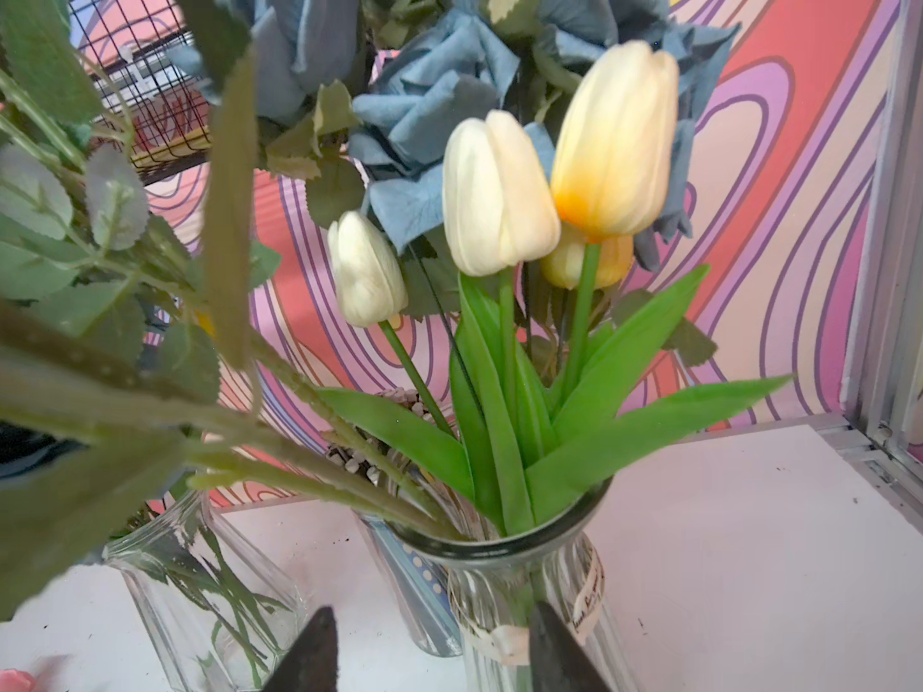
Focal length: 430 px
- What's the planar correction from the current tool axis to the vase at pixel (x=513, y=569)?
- right: 1.0 in / down: 1.4 in
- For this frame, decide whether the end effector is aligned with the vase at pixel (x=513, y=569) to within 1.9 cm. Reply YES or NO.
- NO
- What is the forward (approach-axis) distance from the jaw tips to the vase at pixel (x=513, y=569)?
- about 1.8 in
